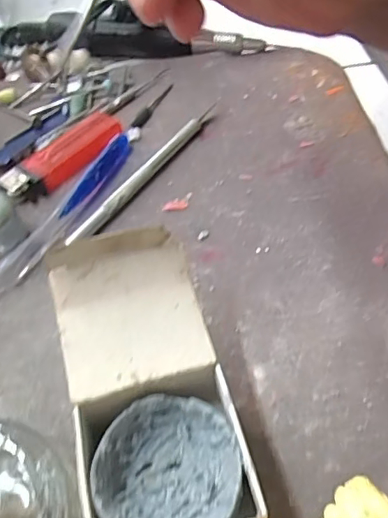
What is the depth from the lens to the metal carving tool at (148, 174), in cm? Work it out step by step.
Opposite edges: (77, 240), (214, 103)
Actual size across the view ≈ 11.1 cm
Size in the image = √((214 - 77)² + (240 - 103)²) = 194 px
Focal length ≈ 520 px
Depth = focal length × actual size / size in the image = 520 × 11.1 / 194 = 29.8 cm
